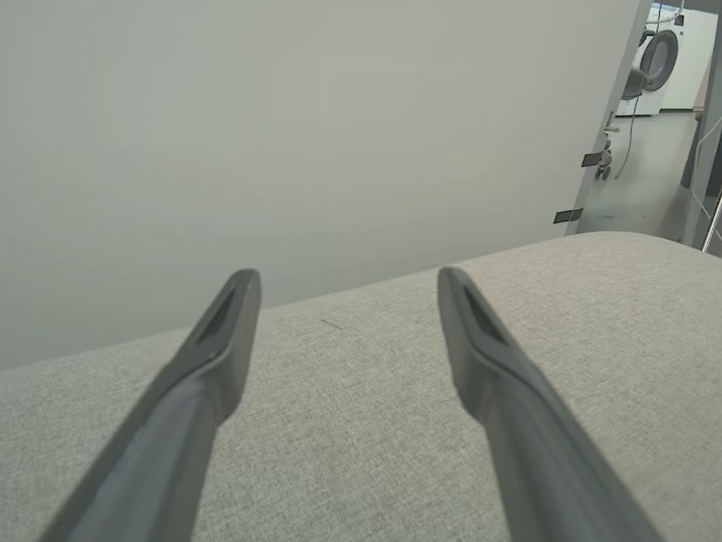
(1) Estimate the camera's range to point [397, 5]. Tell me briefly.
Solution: Point [397, 5] appears at a camera distance of 44.9 cm.
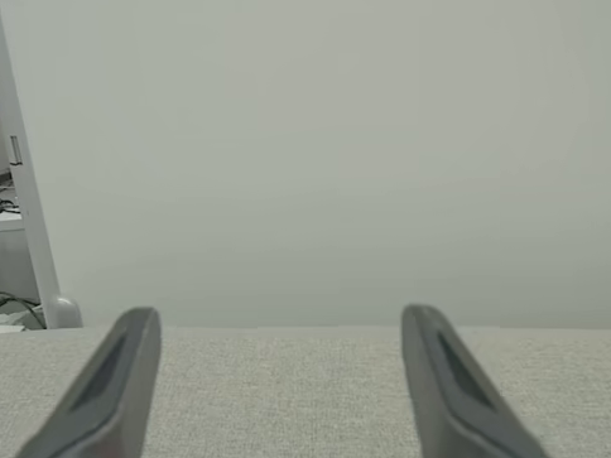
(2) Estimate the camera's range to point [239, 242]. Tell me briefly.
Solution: Point [239, 242] appears at a camera distance of 72.7 cm.
